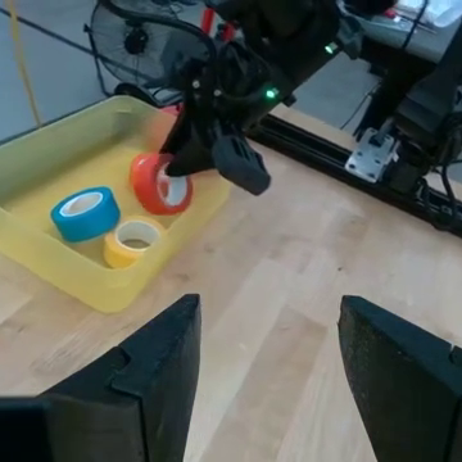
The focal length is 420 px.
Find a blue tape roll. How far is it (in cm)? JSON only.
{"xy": [87, 212], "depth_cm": 38.2}
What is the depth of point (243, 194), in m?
0.54
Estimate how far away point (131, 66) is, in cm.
248.8
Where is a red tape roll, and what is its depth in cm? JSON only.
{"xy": [162, 191], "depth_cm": 43.8}
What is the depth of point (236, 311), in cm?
39.7
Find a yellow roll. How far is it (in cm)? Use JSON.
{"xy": [141, 230], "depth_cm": 41.8}
